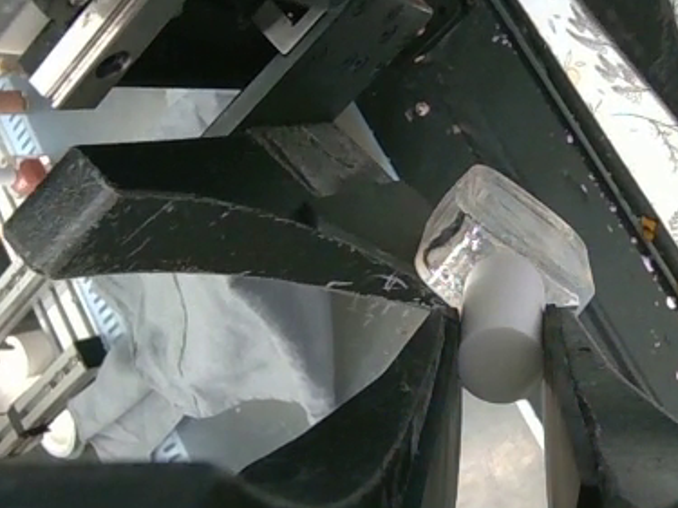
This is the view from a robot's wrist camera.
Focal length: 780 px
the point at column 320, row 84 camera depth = 18.1 centimeters.
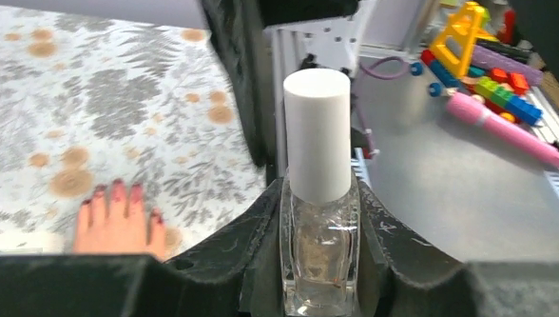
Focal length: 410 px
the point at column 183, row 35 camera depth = 76.2 centimeters.
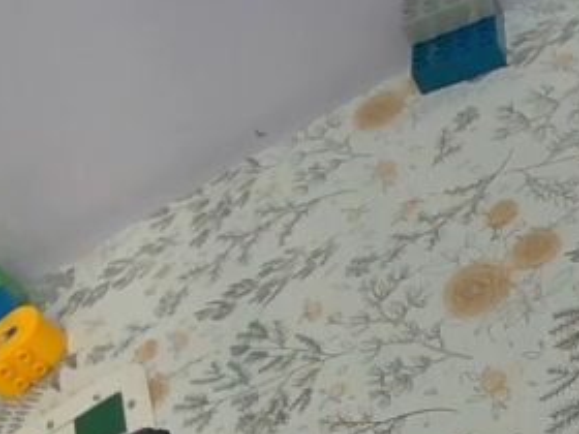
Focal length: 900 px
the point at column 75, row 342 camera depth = 65.6 centimeters.
